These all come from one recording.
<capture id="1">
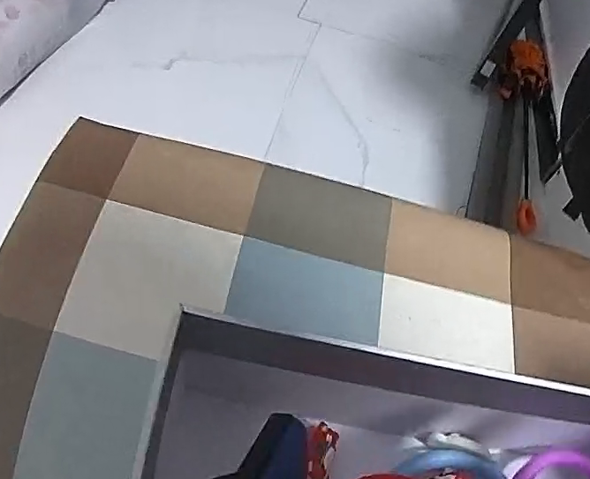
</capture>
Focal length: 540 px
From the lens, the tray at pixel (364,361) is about 0.148 m away.
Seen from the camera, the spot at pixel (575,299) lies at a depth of 0.248 m.
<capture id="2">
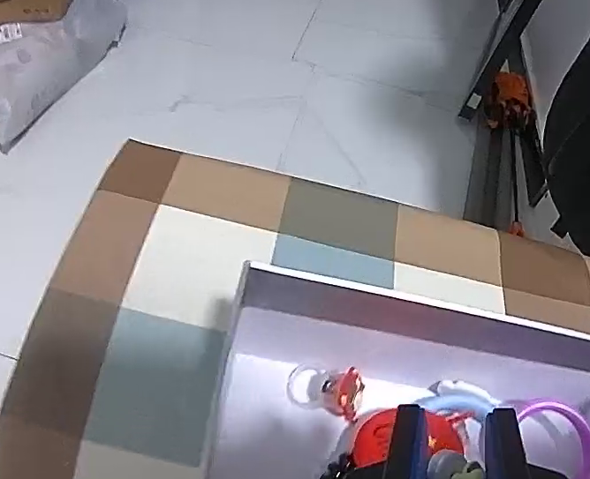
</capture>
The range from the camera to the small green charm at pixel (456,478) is 0.109 m.
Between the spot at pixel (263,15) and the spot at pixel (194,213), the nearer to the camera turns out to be the spot at pixel (194,213).
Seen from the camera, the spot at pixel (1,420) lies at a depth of 0.193 m.
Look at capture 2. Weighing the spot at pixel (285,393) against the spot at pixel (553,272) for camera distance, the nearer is the spot at pixel (285,393).
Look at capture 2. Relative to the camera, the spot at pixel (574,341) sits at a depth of 0.194 m.
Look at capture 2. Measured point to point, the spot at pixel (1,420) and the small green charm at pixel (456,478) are 0.181 m apart.
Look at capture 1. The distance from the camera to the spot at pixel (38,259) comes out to 0.207 m.
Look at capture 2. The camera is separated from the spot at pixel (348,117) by 1.051 m.
